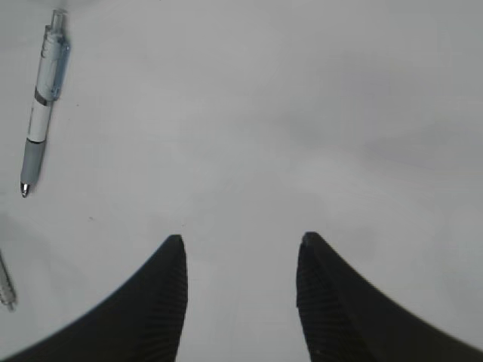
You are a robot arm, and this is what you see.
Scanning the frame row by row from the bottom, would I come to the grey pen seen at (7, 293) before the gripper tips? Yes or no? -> Yes.
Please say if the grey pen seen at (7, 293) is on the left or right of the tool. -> Left, I think.
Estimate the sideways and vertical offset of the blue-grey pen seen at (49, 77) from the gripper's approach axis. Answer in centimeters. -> It's 12.6 cm left and 2.4 cm up.
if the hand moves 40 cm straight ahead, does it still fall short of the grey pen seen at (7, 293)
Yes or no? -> no
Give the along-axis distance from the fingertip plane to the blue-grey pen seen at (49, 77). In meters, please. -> 0.159 m or so.
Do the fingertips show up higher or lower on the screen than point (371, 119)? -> The fingertips are lower in the photo.
